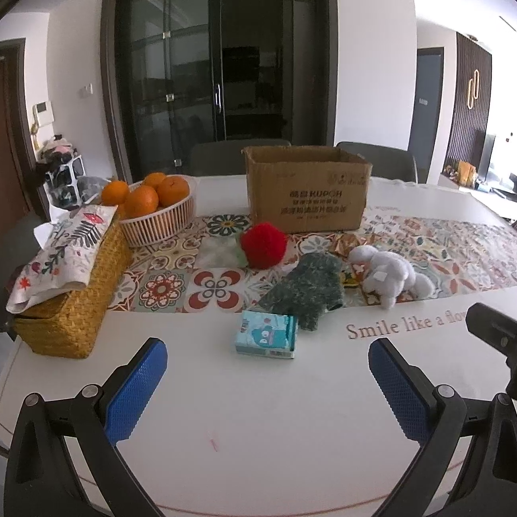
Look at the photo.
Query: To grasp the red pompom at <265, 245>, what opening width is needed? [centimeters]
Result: Around 7.6 centimeters across.
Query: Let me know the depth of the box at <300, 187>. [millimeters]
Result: About 426 millimeters from the camera.
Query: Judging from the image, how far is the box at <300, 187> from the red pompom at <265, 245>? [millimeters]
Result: Roughly 134 millimeters.
